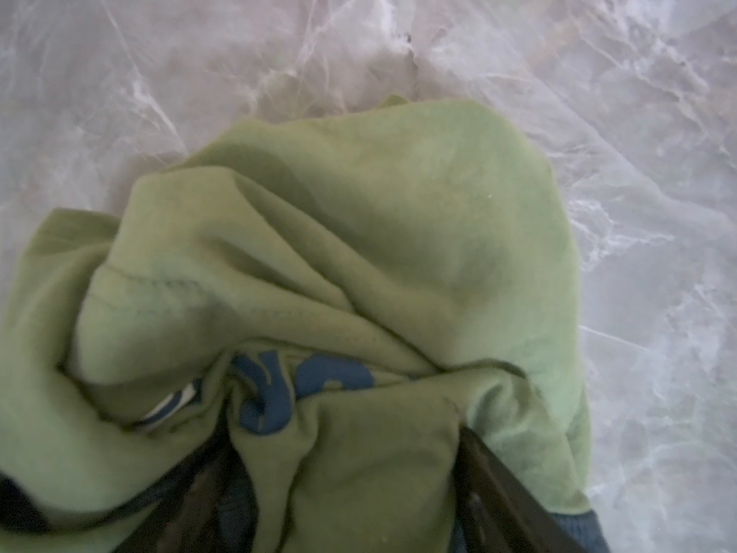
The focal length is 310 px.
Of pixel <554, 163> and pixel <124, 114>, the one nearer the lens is pixel <124, 114>.
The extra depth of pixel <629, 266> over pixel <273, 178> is 5.8 cm.
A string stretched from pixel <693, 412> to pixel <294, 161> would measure 19.1 cm.
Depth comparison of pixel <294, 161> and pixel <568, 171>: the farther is pixel <568, 171>.
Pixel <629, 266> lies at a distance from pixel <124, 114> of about 22.1 cm.
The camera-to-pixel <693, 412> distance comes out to 14.6 cm.
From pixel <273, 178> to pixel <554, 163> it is 12.3 cm.
